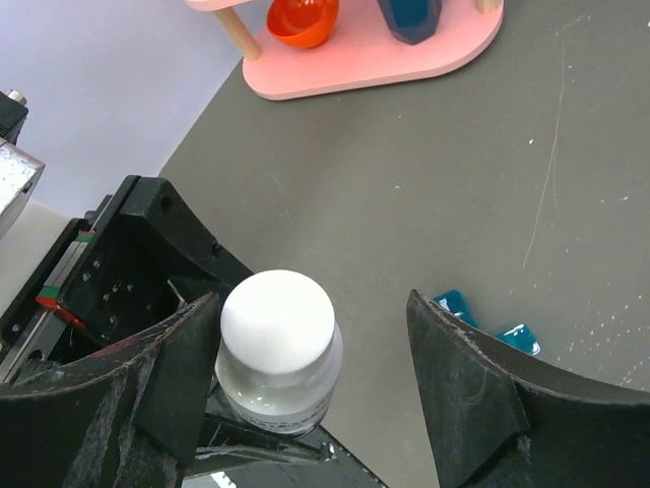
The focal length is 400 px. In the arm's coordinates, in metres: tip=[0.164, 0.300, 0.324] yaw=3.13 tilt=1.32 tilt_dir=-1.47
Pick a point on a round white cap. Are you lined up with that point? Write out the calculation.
Round white cap: at (278, 317)
Where the gripper would land if it went straight down: (314, 301)
Offset right in the picture ≈ -0.007 m
Offset up in the picture ≈ -0.010 m
Picture right, in the arm's axes = (cos(yaw), sin(yaw)) = (cos(3.13), sin(3.13)) = (-1.000, 0.012)
Picture up, in the arm's axes = (-sin(yaw), cos(yaw)) = (-0.012, -1.000)
Move = offset right * picture right + offset up * picture up = -0.007 * (-1.000, 0.012) + (-0.010) * (-0.012, -1.000) = (0.007, 0.010) m
Target = tip + move = (0.164, 0.300) + (0.007, 0.010) = (0.171, 0.310) m
Length of the move = sqrt(0.007^2 + 0.010^2) = 0.012 m
Lined up (within 0.02 m)? 0.012 < 0.02, so yes
